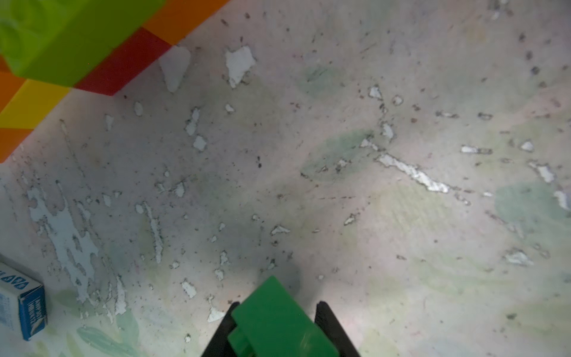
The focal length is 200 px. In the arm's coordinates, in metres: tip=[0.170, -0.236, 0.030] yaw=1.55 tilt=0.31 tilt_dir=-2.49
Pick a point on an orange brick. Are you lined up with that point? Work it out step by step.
Orange brick: at (181, 15)
Going straight down, the gripper lands at: (285, 279)
Offset right in the picture ≈ -0.044 m
Offset up in the picture ≈ 0.120 m
Picture right, in the arm's axes = (cos(yaw), sin(yaw)) = (cos(1.55), sin(1.55)) = (0.021, 1.000)
Picture up, in the arm's axes = (-sin(yaw), cos(yaw)) = (-1.000, 0.021)
Move = offset right * picture right + offset up * picture up = -0.044 * (0.021, 1.000) + 0.120 * (-1.000, 0.021) = (-0.121, -0.041) m
Target = tip + move = (0.170, -0.236) + (-0.121, -0.041) = (0.049, -0.277) m
Length of the move = sqrt((-0.121)^2 + (-0.041)^2) = 0.128 m
Lined up (within 0.02 m)? 0.128 >= 0.02, so no
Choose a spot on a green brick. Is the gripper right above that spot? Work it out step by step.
Green brick: at (58, 36)
Going straight down, the gripper lands at: (285, 279)
Offset right in the picture ≈ -0.072 m
Offset up in the picture ≈ 0.105 m
Picture right, in the arm's axes = (cos(yaw), sin(yaw)) = (cos(1.55), sin(1.55)) = (0.021, 1.000)
Picture up, in the arm's axes = (-sin(yaw), cos(yaw)) = (-1.000, 0.021)
Move = offset right * picture right + offset up * picture up = -0.072 * (0.021, 1.000) + 0.105 * (-1.000, 0.021) = (-0.107, -0.070) m
Target = tip + move = (0.170, -0.236) + (-0.107, -0.070) = (0.063, -0.306) m
Length of the move = sqrt((-0.107)^2 + (-0.070)^2) = 0.128 m
Lined up (within 0.02 m)? 0.128 >= 0.02, so no
